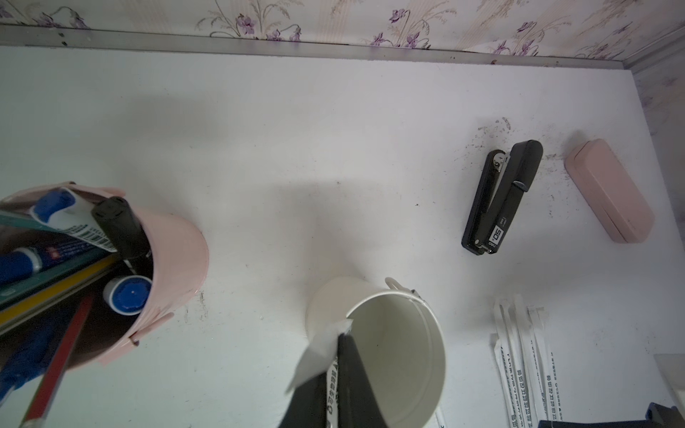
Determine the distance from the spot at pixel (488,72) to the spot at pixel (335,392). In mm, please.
473 mm
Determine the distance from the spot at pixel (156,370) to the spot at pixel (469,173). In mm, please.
427 mm
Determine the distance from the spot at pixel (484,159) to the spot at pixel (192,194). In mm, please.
389 mm
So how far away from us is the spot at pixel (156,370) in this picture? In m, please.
0.227 m
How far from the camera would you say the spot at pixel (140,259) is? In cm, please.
14.9 cm
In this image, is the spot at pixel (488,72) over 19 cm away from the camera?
yes
